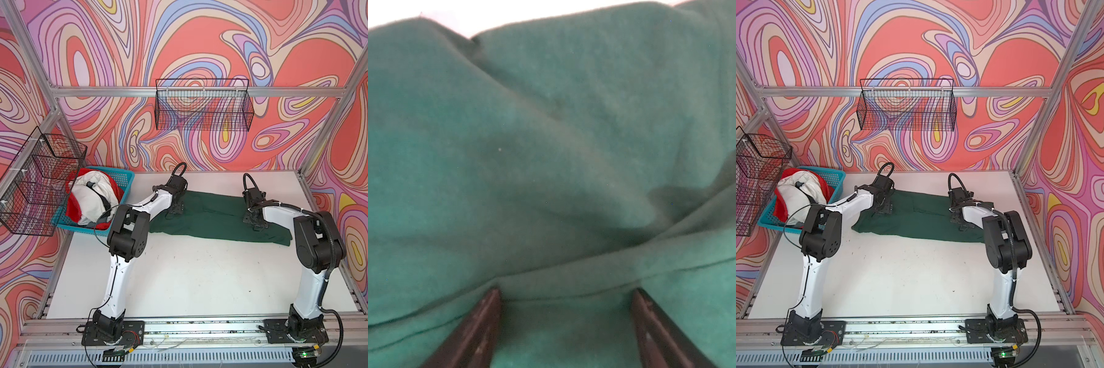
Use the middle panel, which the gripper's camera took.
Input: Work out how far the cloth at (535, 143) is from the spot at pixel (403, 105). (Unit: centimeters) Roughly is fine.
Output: 6 cm
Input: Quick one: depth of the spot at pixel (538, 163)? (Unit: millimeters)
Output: 97 mm
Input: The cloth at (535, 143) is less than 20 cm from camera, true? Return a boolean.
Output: true
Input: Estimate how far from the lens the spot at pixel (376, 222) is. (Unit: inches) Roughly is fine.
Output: 4 in
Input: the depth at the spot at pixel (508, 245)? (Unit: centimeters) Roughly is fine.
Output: 10 cm
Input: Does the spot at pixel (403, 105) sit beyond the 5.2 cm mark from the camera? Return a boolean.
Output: true
